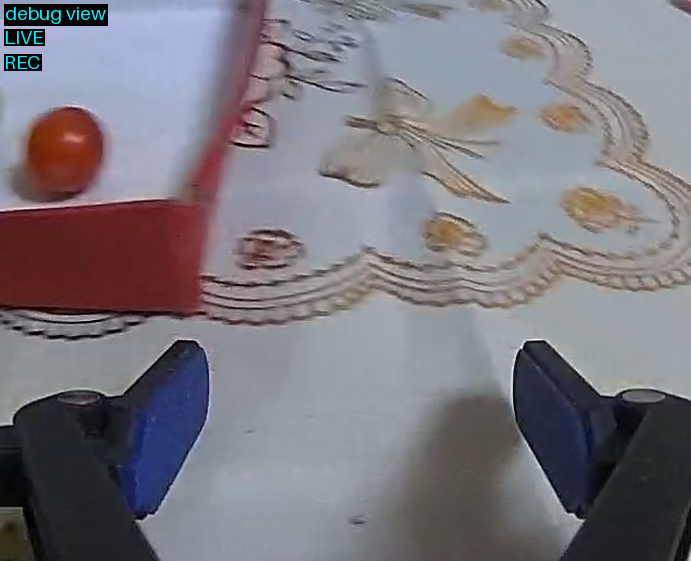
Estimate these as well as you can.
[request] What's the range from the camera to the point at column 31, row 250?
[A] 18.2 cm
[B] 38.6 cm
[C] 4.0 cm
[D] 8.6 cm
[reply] [A]
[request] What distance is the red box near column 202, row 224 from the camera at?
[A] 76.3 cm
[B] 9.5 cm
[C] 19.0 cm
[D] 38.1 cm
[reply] [C]
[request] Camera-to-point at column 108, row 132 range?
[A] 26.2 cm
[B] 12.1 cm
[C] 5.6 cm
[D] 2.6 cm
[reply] [A]
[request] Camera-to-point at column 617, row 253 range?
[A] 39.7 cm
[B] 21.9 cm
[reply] [B]
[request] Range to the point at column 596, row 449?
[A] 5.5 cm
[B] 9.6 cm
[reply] [B]
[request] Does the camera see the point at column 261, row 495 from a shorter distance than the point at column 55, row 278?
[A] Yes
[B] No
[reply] [A]
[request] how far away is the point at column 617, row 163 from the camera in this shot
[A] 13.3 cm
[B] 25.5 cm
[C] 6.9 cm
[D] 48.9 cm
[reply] [B]
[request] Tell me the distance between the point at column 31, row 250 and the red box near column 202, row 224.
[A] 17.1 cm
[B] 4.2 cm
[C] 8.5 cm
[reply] [B]
